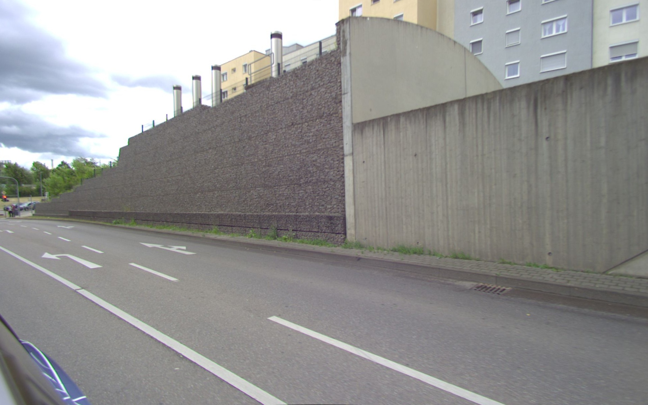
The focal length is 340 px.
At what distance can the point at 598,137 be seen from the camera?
5380mm

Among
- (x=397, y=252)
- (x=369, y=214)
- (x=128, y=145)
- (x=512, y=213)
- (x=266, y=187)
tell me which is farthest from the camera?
(x=128, y=145)

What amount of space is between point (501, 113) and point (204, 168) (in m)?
13.2

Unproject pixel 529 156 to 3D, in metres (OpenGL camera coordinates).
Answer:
(3.77, 0.78, -6.05)

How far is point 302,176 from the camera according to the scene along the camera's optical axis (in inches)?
425

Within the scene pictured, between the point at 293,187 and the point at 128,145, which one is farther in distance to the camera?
the point at 128,145

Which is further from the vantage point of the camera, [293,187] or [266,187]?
[266,187]

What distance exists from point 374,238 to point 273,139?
222 inches

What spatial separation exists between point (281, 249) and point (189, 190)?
9.47m

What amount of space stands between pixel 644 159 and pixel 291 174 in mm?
8520

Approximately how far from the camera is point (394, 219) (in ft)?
26.6

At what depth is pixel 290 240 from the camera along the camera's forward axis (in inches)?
417

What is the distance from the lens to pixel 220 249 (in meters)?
11.0

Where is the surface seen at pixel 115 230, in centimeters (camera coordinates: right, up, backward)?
(-1343, -184, -2223)

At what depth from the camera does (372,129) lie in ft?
27.6

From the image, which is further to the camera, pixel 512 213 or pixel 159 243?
pixel 159 243

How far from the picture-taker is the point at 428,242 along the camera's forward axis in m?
7.48

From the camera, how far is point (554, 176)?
5792 mm

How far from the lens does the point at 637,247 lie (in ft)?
16.7

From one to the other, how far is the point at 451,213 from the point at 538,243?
1.65 meters

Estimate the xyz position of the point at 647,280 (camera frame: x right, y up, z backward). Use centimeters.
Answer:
(475, -112, -487)

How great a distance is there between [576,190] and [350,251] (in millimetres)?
4682

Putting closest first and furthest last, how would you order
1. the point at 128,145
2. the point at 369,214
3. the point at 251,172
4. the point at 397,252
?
the point at 397,252, the point at 369,214, the point at 251,172, the point at 128,145
